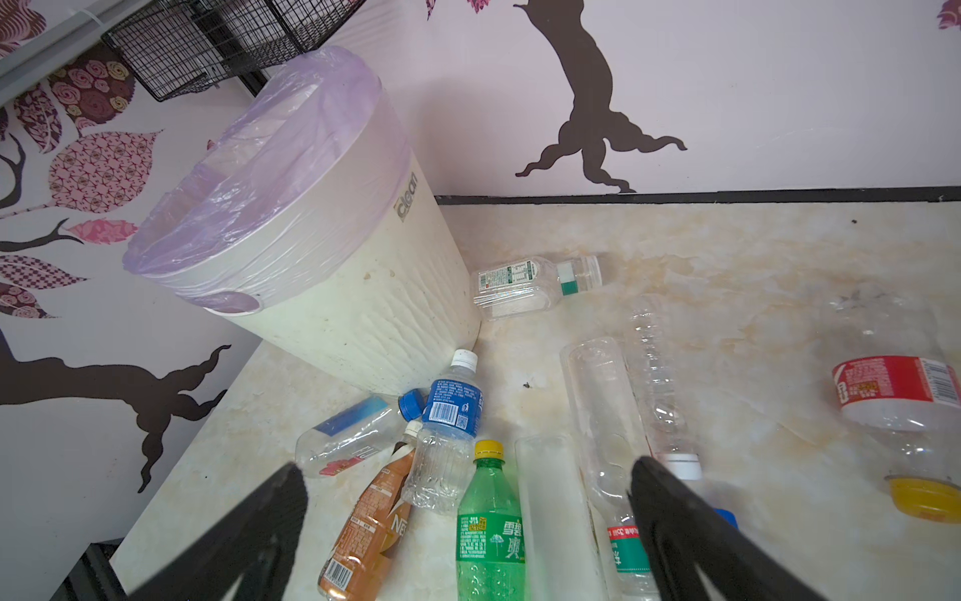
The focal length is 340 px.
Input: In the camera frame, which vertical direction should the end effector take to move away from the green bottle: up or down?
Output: up
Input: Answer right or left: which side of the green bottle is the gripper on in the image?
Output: left
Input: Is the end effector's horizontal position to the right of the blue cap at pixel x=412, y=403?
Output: yep
